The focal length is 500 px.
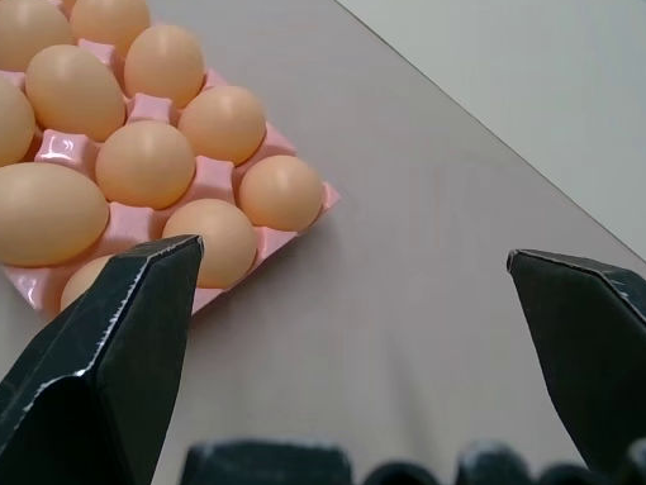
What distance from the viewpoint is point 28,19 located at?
225mm

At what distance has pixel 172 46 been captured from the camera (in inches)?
9.51

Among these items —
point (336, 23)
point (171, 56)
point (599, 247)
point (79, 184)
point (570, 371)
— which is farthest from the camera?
point (336, 23)

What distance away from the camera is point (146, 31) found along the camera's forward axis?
243mm

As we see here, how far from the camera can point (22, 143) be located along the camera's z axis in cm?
19.6

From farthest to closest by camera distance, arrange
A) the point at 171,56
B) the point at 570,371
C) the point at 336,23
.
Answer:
the point at 336,23 > the point at 171,56 > the point at 570,371

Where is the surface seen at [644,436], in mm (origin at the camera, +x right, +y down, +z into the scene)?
(42, 25, 66)

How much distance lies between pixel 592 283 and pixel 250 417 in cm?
15.2

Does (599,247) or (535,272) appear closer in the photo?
(535,272)

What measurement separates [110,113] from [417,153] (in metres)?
0.17

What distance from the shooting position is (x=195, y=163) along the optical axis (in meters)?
0.22

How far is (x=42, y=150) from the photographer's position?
20.1 centimetres

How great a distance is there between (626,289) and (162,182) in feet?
0.57

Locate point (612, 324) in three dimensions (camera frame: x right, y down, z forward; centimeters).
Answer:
(4.1, 1.2, 7.0)

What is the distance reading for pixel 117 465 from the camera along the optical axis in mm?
63

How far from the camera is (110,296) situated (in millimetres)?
66

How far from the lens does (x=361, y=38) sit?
37.0 cm

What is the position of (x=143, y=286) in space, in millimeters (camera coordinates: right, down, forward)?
(-25, 6, 70)

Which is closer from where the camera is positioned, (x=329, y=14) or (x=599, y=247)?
(x=599, y=247)

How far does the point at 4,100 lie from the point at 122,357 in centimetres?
17.9

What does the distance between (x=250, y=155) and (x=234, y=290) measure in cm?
6.4
